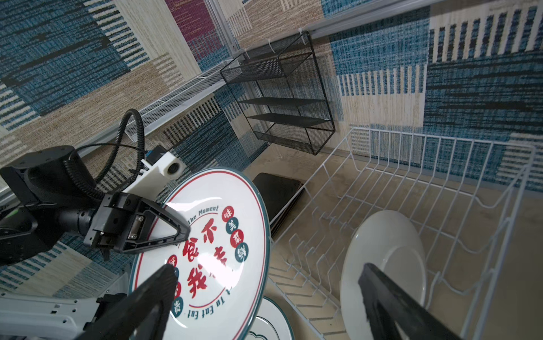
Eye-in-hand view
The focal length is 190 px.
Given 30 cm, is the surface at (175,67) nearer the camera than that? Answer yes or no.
no
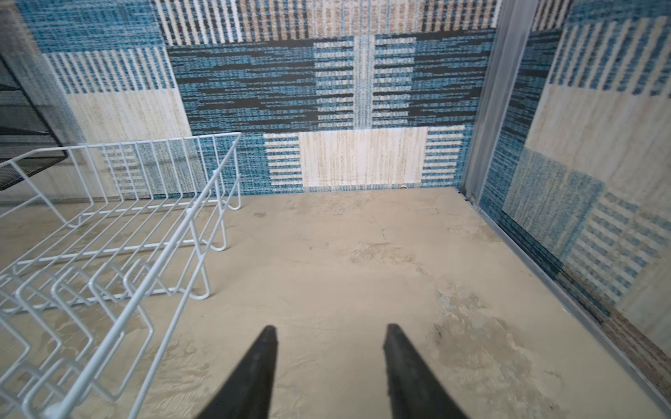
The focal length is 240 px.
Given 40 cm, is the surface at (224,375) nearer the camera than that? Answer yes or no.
yes
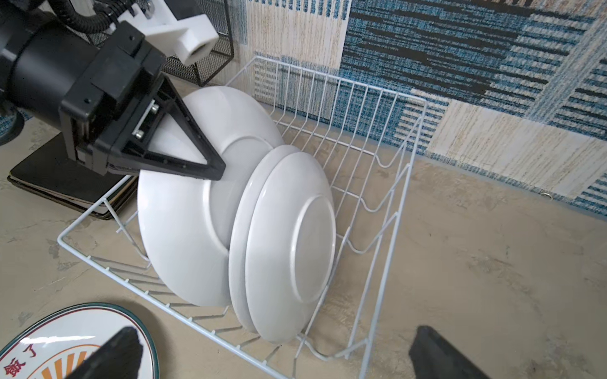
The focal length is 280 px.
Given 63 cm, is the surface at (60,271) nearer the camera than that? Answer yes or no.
yes
